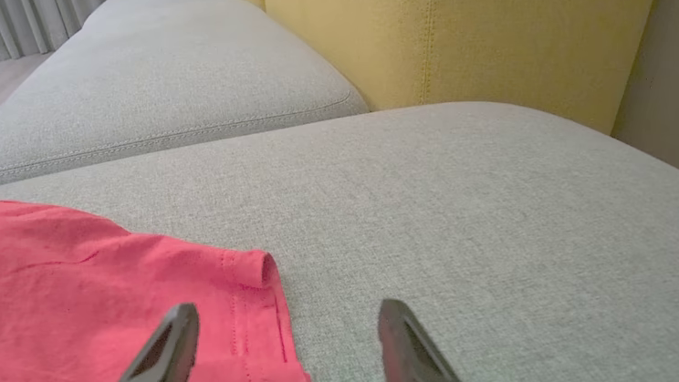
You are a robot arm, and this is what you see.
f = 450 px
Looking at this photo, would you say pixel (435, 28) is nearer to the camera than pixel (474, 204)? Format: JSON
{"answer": false}
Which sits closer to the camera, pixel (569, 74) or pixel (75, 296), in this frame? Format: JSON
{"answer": "pixel (75, 296)"}
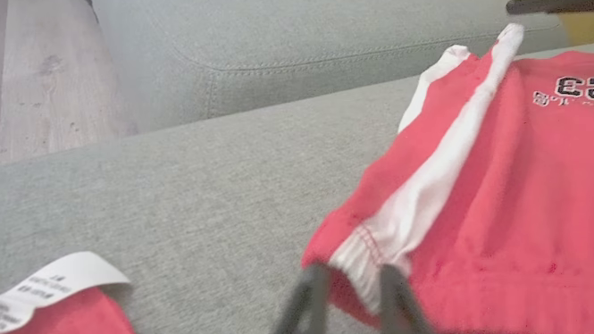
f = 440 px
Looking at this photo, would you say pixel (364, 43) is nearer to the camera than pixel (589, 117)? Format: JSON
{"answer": false}
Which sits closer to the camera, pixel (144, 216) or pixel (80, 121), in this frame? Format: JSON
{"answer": "pixel (144, 216)"}
